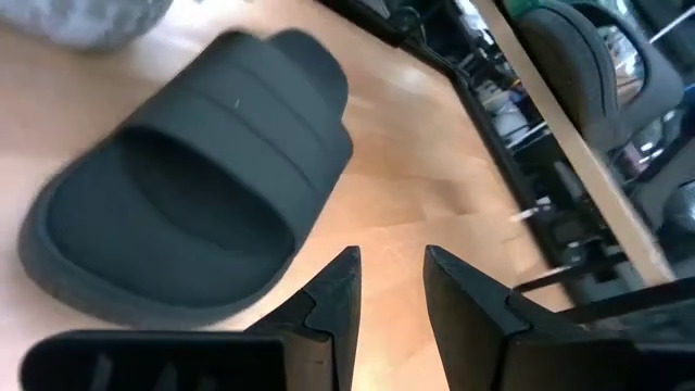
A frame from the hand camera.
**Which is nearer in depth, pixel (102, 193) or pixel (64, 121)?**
pixel (102, 193)

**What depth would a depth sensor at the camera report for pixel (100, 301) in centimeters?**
10.9 cm

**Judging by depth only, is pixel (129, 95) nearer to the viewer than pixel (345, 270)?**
no

